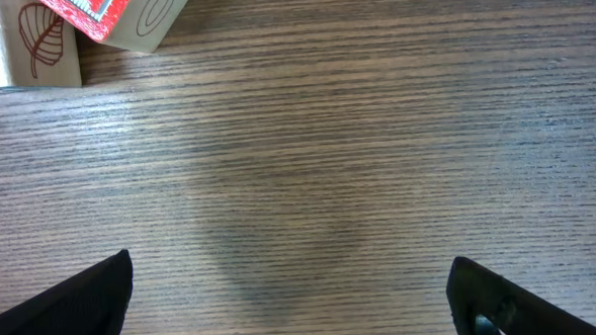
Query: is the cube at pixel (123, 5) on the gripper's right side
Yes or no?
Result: No
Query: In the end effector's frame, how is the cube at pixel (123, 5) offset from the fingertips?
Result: Left: 41 mm, then up: 71 mm, then forward: 16 mm
